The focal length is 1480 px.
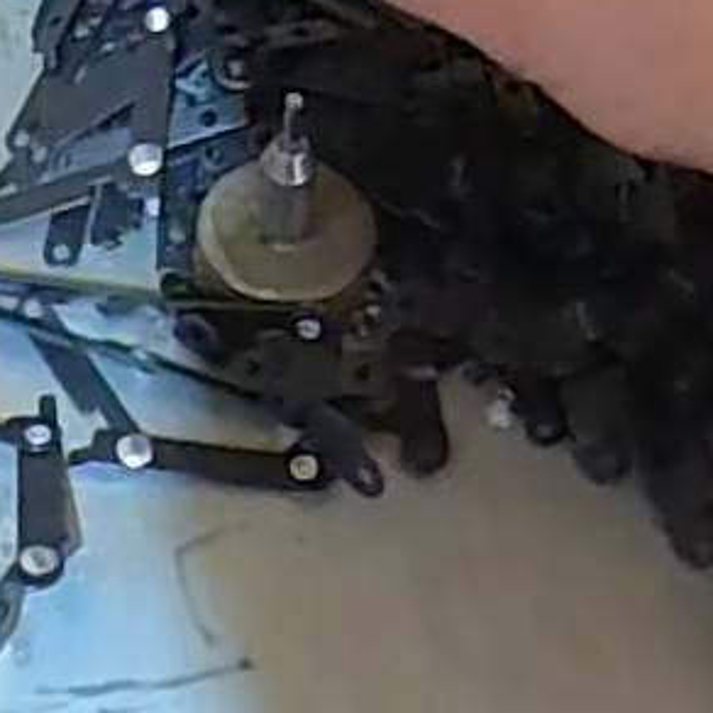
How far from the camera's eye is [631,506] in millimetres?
324

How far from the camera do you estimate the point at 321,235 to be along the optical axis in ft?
1.101

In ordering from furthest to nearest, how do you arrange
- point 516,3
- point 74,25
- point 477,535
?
point 74,25 → point 477,535 → point 516,3

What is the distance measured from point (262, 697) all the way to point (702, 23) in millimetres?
155

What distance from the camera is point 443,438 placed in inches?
12.91

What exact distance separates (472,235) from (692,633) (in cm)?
9.9

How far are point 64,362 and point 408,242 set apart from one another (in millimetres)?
83

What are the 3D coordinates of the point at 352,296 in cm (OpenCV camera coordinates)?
(-0.1, -1.3, 33.2)

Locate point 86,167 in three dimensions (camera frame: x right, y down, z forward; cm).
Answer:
(-6.5, -4.6, 35.1)

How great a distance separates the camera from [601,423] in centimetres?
32.8

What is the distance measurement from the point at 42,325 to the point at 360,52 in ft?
0.337

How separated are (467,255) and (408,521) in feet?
0.205

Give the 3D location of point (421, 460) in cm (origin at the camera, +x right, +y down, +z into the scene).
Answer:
(1.4, 2.3, 32.6)

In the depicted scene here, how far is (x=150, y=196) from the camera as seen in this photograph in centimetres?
34.6

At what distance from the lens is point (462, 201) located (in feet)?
1.119

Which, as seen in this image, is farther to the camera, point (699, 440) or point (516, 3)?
point (699, 440)

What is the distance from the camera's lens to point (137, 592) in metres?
0.307

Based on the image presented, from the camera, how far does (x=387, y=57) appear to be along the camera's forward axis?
0.360m

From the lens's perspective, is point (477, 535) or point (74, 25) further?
point (74, 25)

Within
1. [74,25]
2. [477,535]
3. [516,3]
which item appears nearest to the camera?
[516,3]

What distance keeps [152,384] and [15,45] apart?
0.353ft

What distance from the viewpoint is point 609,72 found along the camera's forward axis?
0.287m

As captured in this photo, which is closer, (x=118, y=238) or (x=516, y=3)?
(x=516, y=3)
